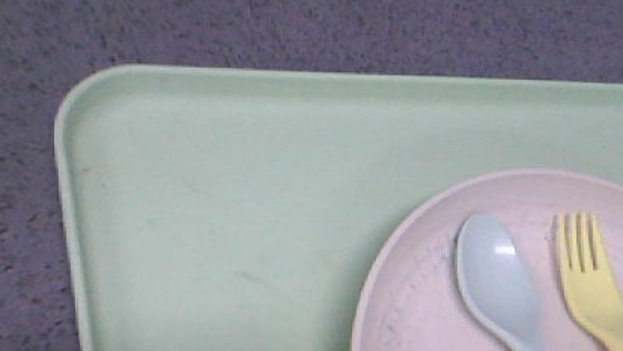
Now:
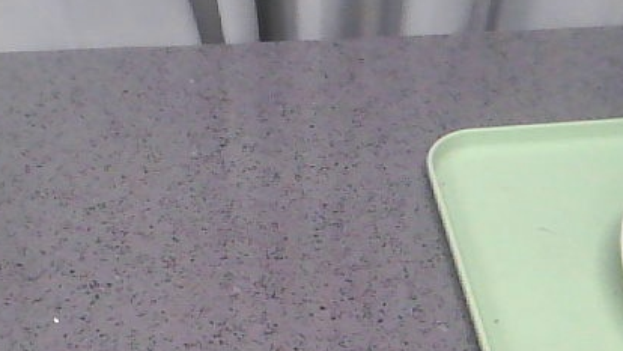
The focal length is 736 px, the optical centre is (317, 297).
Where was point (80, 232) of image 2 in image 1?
out of view
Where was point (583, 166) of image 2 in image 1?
[317, 151]
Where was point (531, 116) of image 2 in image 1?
[251, 40]
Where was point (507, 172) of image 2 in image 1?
[200, 152]
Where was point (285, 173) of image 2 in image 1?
out of view
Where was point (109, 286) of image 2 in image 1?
out of view
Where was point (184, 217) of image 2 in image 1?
out of view
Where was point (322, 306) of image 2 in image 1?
out of view
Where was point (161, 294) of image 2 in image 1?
out of view
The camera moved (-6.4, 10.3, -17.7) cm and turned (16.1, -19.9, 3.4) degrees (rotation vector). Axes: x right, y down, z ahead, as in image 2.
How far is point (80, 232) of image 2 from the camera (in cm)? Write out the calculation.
Match in image 1: out of view, so can't triangulate
Depth ≈ 42.8 cm
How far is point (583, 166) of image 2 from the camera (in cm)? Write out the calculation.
Match in image 1: (317, 151)
Lens distortion: small
With the camera's turn undone = (317, 151) rotated by (-16.1, 19.9, -3.4) degrees = (580, 352)
Shift in y = 352 − 166 = 186 px
Pixels from centre = 352 − 297 = 55 px
Depth = (focal length × move down − pixels from centre × move ahead) / shift = (736 × 10.3 − 55 × (-17.7)) / 186 = (7580.8 − (-973.5)) / 186 = 8554.3 / 186 = 46.0 cm
